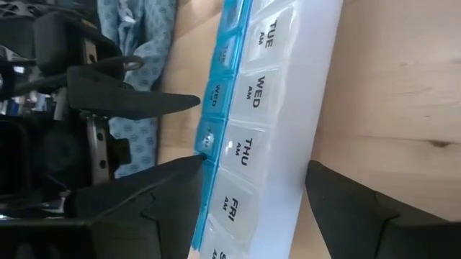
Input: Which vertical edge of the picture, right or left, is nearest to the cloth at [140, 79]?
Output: Left
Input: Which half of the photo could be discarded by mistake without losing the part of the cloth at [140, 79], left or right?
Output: Right
